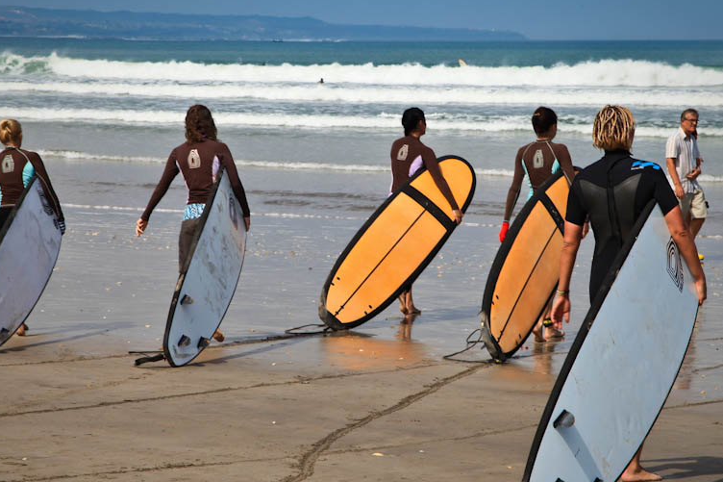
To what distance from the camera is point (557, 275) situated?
539 inches

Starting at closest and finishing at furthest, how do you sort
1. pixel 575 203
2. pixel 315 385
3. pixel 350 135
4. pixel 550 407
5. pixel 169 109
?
pixel 550 407 < pixel 575 203 < pixel 315 385 < pixel 350 135 < pixel 169 109

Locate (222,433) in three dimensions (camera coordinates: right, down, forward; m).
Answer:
(-0.69, 0.95, 10.12)

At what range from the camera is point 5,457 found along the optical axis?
915 cm

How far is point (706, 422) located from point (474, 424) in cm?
127

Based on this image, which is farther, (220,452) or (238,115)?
(238,115)

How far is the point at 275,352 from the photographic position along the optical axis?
14.0 metres

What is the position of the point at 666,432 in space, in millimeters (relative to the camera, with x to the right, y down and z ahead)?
(1562, 979, 10445)

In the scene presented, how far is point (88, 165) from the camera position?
40362mm

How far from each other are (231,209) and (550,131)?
101 inches

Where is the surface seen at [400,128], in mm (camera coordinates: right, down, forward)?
(1074, -3103, 56358)

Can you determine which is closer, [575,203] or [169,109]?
[575,203]

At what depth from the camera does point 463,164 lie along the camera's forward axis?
16.2 m

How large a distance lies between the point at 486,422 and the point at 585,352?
3.33 meters

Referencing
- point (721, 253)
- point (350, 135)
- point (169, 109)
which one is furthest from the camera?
point (169, 109)

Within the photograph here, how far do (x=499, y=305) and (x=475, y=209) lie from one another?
16.0m

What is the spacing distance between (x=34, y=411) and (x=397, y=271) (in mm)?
5540

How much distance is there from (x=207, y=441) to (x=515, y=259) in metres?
3.98

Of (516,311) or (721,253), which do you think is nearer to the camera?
(516,311)

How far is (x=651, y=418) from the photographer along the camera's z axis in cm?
788

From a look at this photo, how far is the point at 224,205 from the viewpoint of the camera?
1334cm

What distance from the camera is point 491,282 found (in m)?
13.2

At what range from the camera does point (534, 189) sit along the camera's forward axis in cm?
1502
